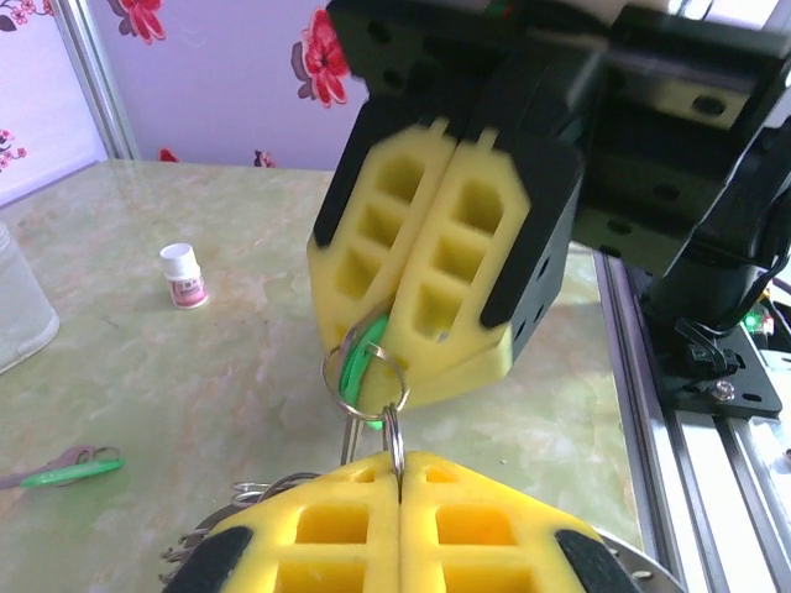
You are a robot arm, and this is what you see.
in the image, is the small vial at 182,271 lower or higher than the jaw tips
In the image, the small vial at 182,271 appears higher than the jaw tips.
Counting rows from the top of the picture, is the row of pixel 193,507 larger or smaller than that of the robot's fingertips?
The row number is larger for pixel 193,507.
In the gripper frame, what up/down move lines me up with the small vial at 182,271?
It's 10.3 centimetres down in the gripper's frame.
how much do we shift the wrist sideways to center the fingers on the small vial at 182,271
From here, 18.2 centimetres to the left.
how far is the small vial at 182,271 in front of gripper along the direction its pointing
Roughly 28.5 centimetres.
